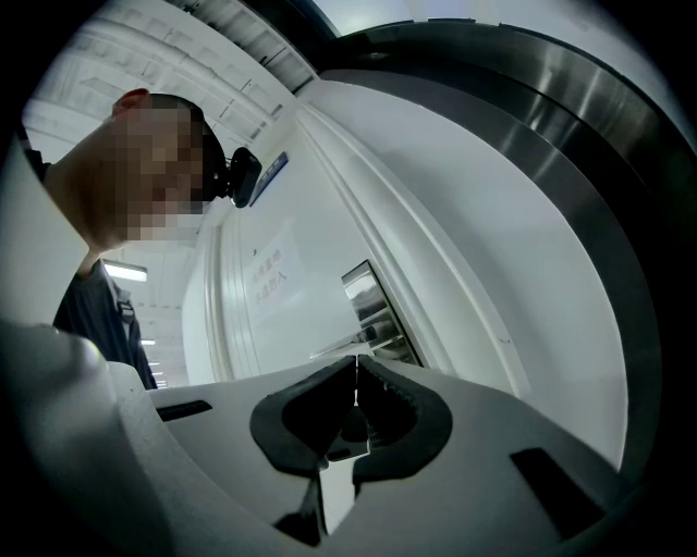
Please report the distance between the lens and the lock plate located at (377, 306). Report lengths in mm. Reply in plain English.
The picture puts the lock plate located at (377, 306) at a depth of 286 mm.
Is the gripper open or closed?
Closed or nearly so, with the tips touching.
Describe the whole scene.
A wide fisheye view looks past a pale gripper with black fingers toward a white door or panel with a shiny metal plate on it. On the left is a person in dark clothing with a pixelated face and a black device on the head, under a white ceiling with lights. A curved band of dark and shiny metal runs along the upper right.
